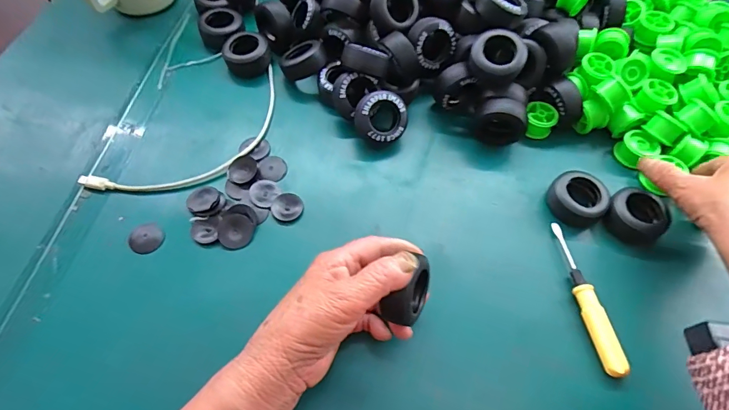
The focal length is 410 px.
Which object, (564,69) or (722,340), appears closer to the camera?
(722,340)

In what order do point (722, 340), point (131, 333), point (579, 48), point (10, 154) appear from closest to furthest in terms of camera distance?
point (722, 340) → point (131, 333) → point (10, 154) → point (579, 48)

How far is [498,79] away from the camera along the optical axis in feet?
1.280

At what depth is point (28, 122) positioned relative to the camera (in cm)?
39.1

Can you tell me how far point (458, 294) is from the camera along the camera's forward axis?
0.339m

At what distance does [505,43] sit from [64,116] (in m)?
0.434

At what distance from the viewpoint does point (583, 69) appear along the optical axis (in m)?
0.417

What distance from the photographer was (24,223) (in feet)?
1.453

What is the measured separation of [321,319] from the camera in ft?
0.771

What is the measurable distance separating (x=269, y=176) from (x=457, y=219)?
175 millimetres

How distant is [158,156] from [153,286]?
12.2 centimetres

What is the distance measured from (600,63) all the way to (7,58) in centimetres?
59.3

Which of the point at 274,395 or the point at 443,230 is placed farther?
the point at 443,230

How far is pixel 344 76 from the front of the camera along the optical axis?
38.5 centimetres

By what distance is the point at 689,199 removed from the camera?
31.5 cm

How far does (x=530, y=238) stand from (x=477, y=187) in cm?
6.6

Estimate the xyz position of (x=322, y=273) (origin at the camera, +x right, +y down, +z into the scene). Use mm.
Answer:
(-27, 44, 261)

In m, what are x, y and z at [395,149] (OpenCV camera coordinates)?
(0.031, -0.055, 0.408)

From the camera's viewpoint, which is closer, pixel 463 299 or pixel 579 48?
pixel 463 299

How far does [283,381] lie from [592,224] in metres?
0.295

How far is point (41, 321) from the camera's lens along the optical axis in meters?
0.302

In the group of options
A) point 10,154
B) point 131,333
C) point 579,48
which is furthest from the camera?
point 579,48

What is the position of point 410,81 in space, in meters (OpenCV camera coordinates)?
(0.047, -0.125, 0.414)
